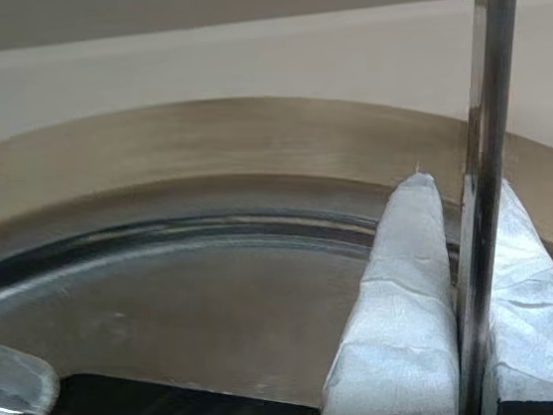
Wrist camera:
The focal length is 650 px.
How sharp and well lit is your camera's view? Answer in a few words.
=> Slightly soft, with dim, even lighting.
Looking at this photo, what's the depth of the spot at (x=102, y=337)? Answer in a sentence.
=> The spot at (x=102, y=337) is at a depth of 14.7 cm.
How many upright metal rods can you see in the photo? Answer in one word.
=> One
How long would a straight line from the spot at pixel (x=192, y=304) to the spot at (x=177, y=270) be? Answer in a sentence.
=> The distance of the spot at pixel (x=192, y=304) from the spot at (x=177, y=270) is about 1.0 cm.
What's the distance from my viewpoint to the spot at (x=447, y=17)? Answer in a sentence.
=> From the lens, the spot at (x=447, y=17) is about 21.4 cm away.
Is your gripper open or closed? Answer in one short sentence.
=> It looks nearly closed, with only a narrow gap between the fingers.
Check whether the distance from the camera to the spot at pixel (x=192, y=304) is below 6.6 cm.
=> no
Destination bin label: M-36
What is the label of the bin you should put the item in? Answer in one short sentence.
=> The bin label is M-36.
